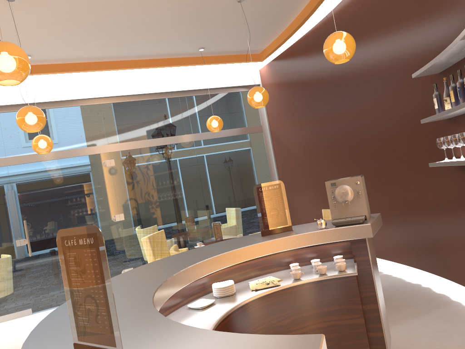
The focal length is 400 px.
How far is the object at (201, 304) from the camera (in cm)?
258.8
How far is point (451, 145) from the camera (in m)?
3.55
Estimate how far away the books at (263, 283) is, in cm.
280.5
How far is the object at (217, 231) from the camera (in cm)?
617.1
